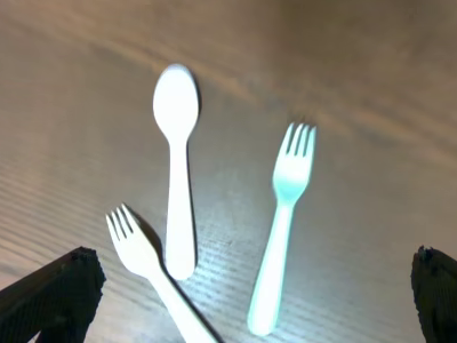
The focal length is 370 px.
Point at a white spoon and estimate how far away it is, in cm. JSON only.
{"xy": [175, 93], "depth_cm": 27.8}
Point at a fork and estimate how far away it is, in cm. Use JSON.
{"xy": [291, 172], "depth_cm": 27.2}
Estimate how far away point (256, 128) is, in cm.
27.8
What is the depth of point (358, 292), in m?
0.278
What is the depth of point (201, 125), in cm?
28.1
